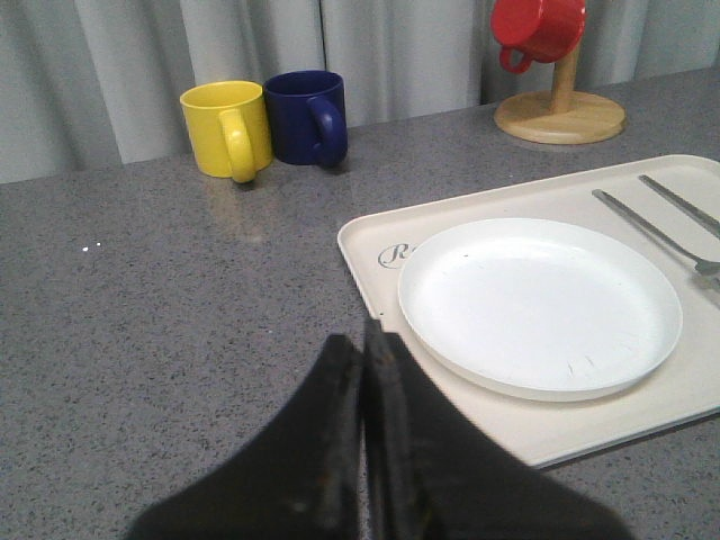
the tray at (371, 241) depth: 18.9 inches
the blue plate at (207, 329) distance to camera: Blue plate not visible
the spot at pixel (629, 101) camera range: 27.9 inches
